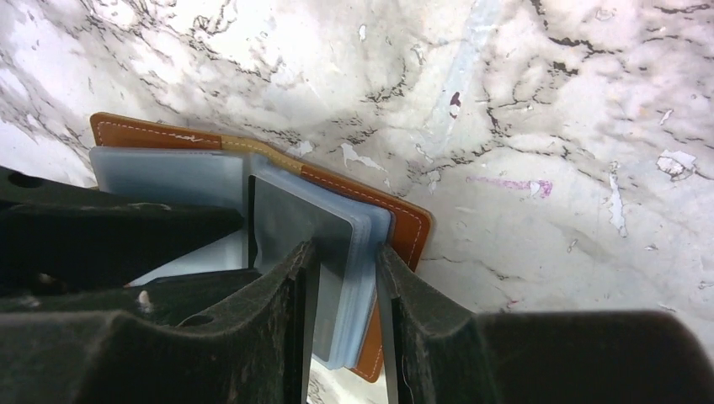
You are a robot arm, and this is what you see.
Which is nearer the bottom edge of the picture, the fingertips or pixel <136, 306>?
Pixel <136, 306> is closer to the bottom edge than the fingertips.

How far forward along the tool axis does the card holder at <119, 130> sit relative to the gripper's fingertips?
2.0 in or so.

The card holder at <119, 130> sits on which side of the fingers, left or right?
Left, no doubt.

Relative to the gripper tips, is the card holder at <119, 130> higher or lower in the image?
The card holder at <119, 130> is higher in the image.

